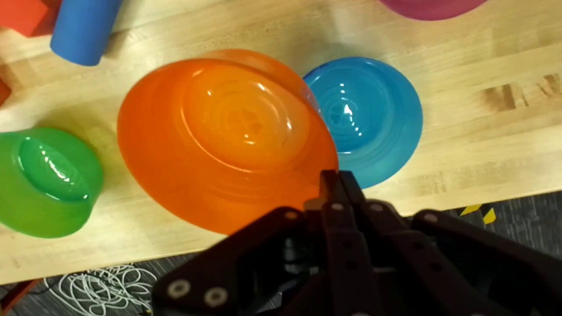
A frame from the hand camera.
> How far off is pixel [395, 180] from the blue bowl at pixel [378, 127] (inches)? Reply in plain English.
approx 2.6in
> Now find how far pixel [402, 203] is from pixel [85, 294]. Use inches. Reply in plain English.
My estimate is 87.2in.
> Depth estimate for pixel [395, 180], please. Use inches. Reply in plain English.
13.6in or so.
> depth check: pixel [85, 294] vs pixel [302, 57], which is farther
Reply in plain English.
Pixel [85, 294] is the farther one.
> Is pixel [545, 169] nearer the camera than pixel [141, 34], or is it the reverse? Reply in plain English.
The closer one is pixel [141, 34].
> Next, the distance between pixel [302, 57] and pixel [290, 65]. Use inches. Reply in plain English.
roughly 0.5in
> Tell me which of pixel [290, 65] and pixel [402, 203] sits nearer to the lens. Reply in plain English.
It looks like pixel [290, 65] is nearer.
> Camera-to-blue bowl at pixel [378, 127] range (inches)? Reply in plain English.
It's roughly 12.4in from the lens.
